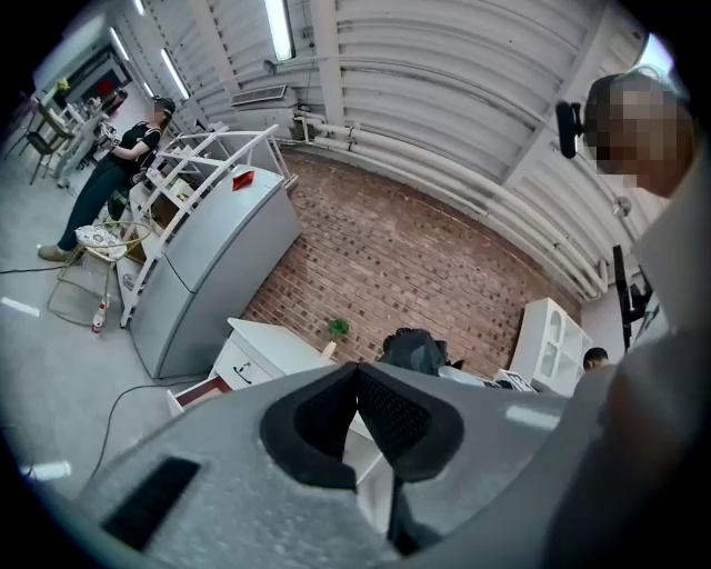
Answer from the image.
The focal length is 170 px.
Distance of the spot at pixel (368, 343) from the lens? 3.8 feet
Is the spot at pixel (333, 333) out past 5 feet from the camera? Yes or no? no
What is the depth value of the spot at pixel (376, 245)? 4.6 feet
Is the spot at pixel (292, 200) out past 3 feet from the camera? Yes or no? yes
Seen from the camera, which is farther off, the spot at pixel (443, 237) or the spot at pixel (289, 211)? the spot at pixel (443, 237)
